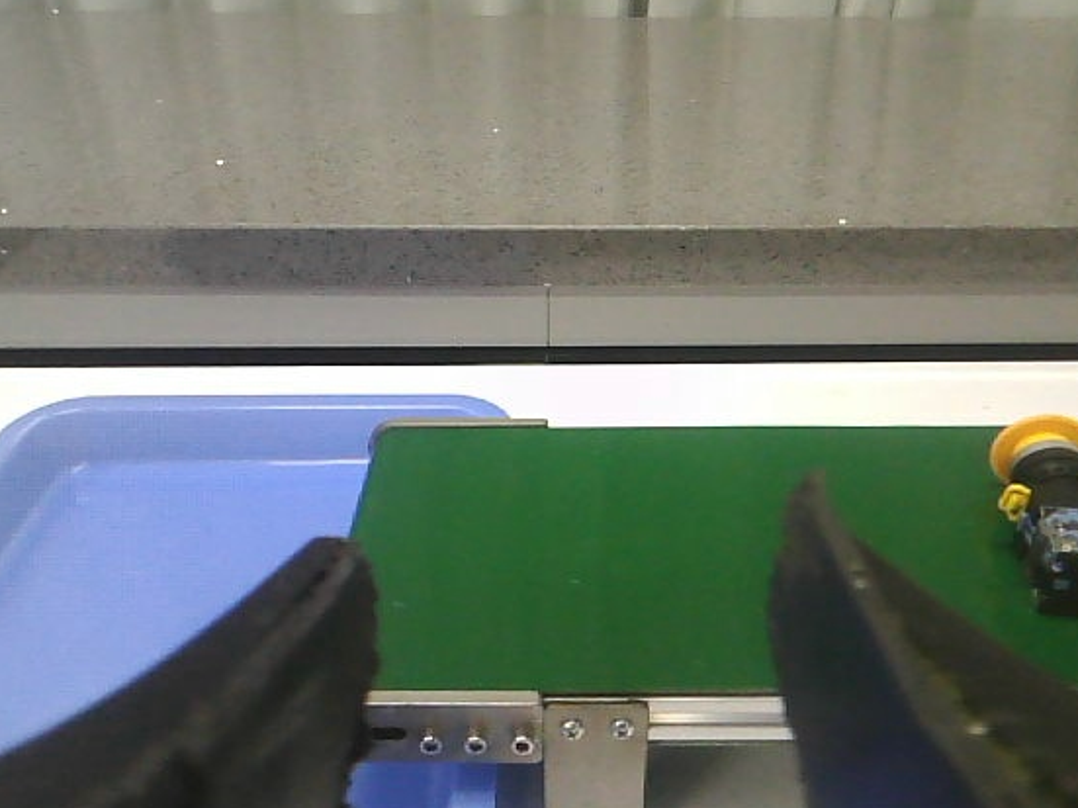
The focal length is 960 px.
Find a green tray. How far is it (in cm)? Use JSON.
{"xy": [550, 560], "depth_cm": 35.9}
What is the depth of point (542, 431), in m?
0.434
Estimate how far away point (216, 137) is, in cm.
70.5
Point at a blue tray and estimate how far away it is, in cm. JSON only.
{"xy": [116, 521], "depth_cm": 47.7}
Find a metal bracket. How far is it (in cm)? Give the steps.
Pixel: (595, 736)
Edges: (544, 771), (644, 771)
Size in pixels = 644 − 544 = 100 px
Actual size ≈ 3.3 cm
Distance from the camera = focal length × actual size ÷ size in pixels = 960 × 3.3 ÷ 100 = 31.7 cm
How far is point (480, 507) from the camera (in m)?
0.387
